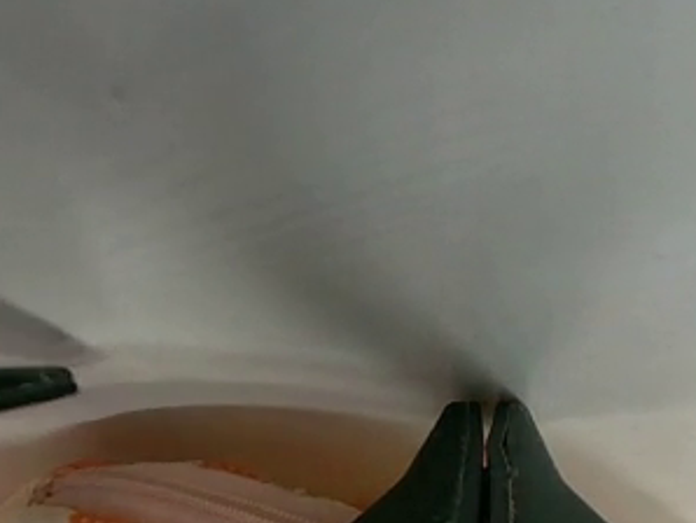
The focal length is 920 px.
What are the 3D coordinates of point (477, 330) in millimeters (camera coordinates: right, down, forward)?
(18, 10, 124)

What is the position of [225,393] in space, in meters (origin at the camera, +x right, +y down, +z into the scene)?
(-0.020, 0.023, 0.160)

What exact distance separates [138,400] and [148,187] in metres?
0.067

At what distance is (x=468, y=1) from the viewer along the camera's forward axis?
8.0cm

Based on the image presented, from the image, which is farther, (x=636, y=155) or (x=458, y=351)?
(x=458, y=351)

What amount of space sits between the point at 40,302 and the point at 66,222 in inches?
1.01

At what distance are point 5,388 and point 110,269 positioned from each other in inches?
1.25

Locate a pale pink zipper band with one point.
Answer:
(202, 507)

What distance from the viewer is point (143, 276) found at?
0.434 ft

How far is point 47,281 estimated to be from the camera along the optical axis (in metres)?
0.140

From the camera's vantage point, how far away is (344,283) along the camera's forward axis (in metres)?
0.122

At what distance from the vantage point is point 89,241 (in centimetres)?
12.8

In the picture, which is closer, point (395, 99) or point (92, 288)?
point (395, 99)

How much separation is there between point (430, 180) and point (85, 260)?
0.182 ft

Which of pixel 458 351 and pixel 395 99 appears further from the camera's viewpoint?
pixel 458 351

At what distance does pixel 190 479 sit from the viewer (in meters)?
0.163

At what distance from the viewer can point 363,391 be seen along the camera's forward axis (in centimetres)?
14.8

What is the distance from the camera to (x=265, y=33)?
0.293 feet
